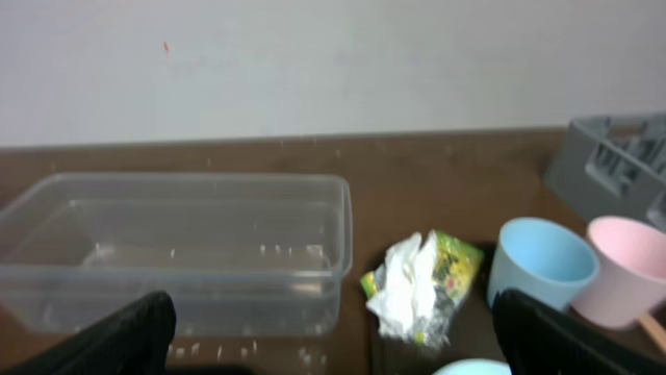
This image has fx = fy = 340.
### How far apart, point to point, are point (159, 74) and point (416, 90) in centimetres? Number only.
43.9

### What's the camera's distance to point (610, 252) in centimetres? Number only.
32.6

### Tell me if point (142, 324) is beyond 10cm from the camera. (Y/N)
N

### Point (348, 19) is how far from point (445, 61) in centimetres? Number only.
18.5

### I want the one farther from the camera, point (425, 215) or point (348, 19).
point (348, 19)

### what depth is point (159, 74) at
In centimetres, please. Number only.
55.3

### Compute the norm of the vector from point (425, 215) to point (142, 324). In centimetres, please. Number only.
41.4

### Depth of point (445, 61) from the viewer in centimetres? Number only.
58.1

